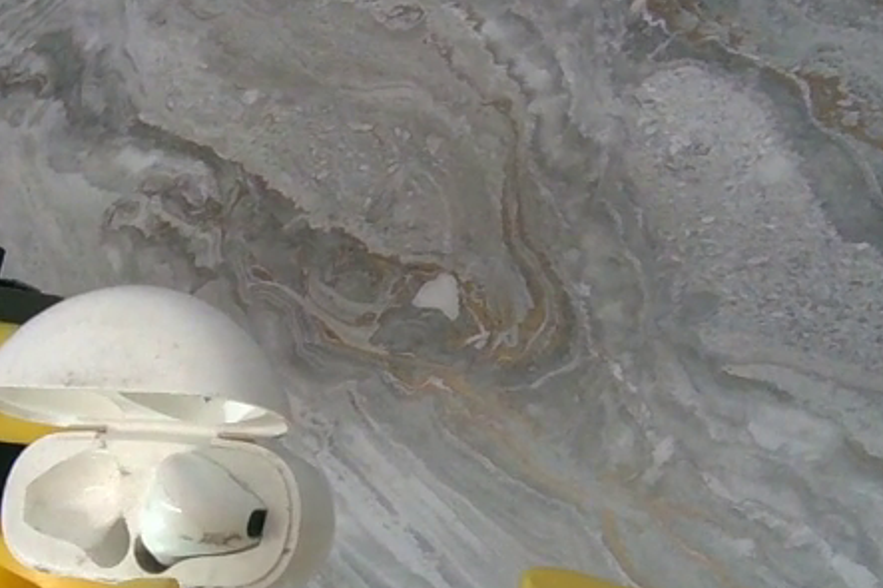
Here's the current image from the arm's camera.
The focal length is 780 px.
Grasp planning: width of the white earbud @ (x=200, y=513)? roughly 0.6 inches
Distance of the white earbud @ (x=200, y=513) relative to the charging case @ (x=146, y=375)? roughly 0.8 inches
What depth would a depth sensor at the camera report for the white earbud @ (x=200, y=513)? roughly 3.9 inches
